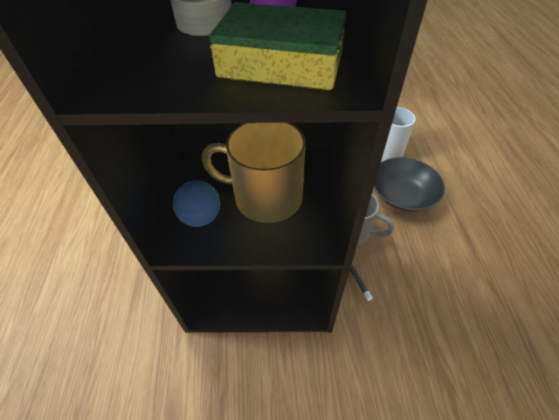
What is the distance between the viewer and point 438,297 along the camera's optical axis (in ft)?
1.914

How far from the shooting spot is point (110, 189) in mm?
303

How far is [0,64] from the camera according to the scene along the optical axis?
3.583 ft

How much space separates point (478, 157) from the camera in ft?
2.600

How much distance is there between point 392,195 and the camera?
721 mm

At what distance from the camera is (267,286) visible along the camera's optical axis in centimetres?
59.2

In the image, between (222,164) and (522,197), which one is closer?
(222,164)

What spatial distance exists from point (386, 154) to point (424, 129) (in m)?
0.171

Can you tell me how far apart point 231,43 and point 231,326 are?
0.436m

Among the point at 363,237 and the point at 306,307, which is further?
the point at 363,237

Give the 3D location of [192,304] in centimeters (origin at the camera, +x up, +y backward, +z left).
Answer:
(-15.3, -56.8, 14.2)

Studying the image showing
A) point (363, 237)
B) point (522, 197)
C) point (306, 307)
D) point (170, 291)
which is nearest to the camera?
point (170, 291)

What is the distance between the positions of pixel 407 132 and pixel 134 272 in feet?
1.967

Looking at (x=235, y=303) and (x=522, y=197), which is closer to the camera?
(x=235, y=303)

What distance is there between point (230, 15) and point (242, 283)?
1.435 ft

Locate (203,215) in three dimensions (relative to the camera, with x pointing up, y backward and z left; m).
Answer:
(-0.006, -0.391, 0.086)

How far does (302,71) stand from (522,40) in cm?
126.9

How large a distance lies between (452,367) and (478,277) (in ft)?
0.562

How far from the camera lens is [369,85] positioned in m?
0.247

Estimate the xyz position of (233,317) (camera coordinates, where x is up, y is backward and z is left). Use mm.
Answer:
(-172, -560, 74)

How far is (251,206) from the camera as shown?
0.408 m

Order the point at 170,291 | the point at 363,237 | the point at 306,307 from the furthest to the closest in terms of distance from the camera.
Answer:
the point at 363,237 → the point at 306,307 → the point at 170,291

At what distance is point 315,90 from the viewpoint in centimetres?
24.4
